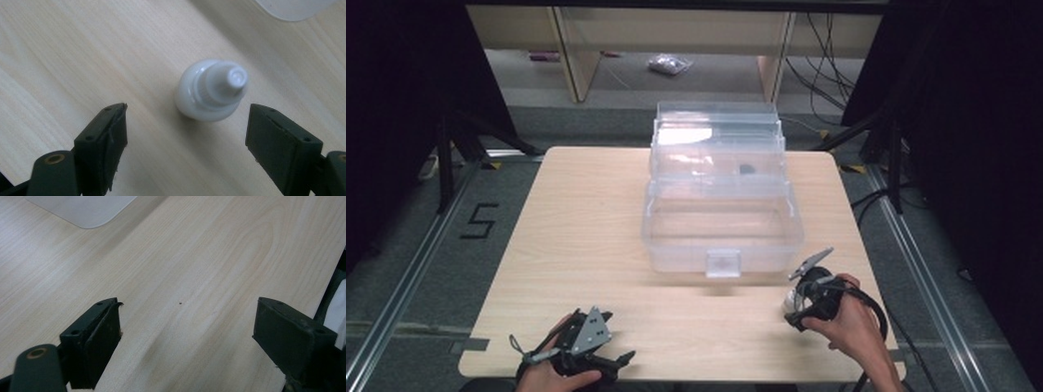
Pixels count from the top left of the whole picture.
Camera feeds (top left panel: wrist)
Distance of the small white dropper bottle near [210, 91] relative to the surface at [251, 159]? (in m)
Approx. 0.102 meters

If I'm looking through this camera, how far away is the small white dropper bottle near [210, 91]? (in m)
Approx. 0.073 meters

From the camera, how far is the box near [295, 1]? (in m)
Approx. 0.156 meters

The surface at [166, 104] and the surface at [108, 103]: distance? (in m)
Approx. 0.042 meters

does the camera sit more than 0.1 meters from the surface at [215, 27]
Yes

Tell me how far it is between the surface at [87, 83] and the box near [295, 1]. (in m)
Approx. 0.169 meters

